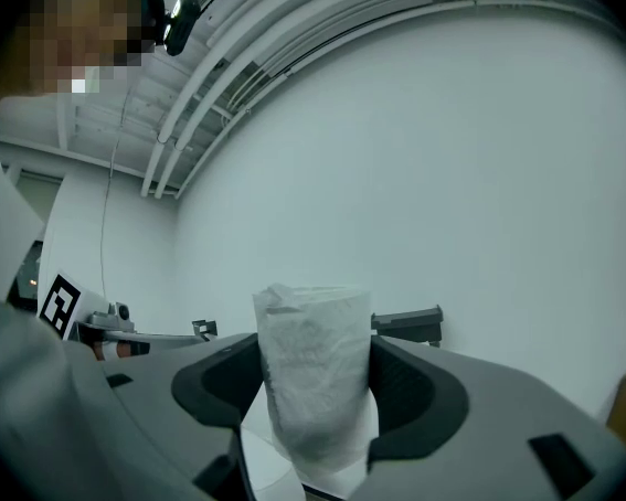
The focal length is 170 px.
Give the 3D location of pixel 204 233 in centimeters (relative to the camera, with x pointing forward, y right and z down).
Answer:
(122.3, -87.6, -14.0)

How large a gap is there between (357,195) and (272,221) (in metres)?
0.408

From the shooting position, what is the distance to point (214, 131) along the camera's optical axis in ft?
5.150

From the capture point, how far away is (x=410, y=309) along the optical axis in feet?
1.320

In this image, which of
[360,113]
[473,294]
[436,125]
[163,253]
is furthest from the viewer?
[163,253]

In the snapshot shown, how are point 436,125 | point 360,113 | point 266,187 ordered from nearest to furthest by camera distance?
point 436,125, point 360,113, point 266,187

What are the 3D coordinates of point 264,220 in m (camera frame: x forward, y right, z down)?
(0.796, -0.238, -0.149)

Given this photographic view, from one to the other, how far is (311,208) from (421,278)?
0.454 metres

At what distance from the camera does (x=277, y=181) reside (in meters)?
0.786

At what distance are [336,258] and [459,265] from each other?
368mm

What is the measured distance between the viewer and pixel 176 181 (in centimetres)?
192.9

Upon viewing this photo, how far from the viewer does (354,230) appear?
53.0cm

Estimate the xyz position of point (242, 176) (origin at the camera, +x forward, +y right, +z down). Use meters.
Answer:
(1.004, -0.466, -0.489)

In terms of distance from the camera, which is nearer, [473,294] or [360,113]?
[473,294]

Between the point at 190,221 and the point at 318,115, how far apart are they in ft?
5.190

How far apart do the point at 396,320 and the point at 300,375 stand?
0.345 metres

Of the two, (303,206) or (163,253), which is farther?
(163,253)

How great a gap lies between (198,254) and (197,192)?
76.5cm

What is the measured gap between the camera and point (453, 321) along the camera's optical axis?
1.096 feet

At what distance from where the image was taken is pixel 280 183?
769 millimetres

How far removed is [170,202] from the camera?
196.7cm

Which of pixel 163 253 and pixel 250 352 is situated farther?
pixel 163 253

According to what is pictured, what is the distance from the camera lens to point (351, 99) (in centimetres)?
61.3
